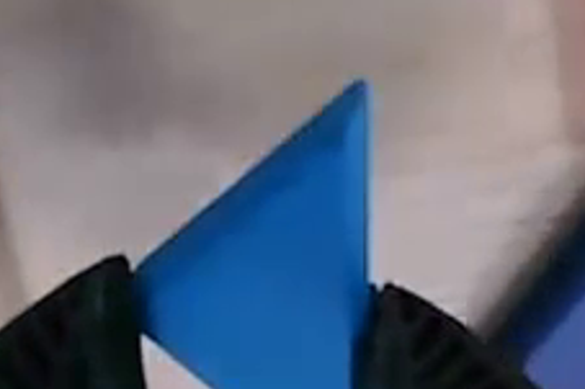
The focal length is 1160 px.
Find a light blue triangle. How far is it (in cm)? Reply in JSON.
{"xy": [256, 292], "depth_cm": 11.3}
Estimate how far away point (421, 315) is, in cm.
11.4
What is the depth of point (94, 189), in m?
0.140
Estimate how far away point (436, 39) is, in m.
0.135
